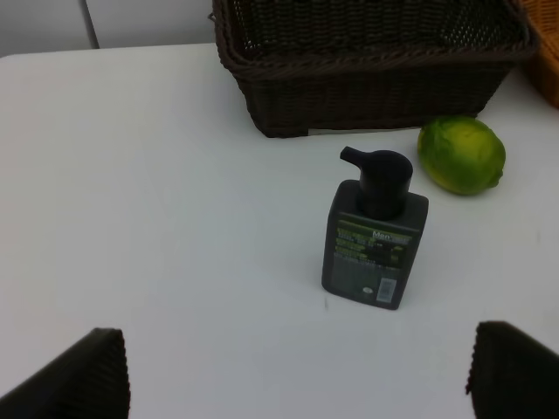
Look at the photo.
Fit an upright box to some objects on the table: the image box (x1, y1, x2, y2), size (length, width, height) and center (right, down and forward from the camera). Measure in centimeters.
- black pump bottle: [322, 148, 429, 310], [6.1, 3.6, 13.1], [6.6, 2.0, 37.6] cm
- green lime: [418, 116, 506, 195], [7.7, 4.5, 5.6], [16.0, -4.5, 48.0] cm

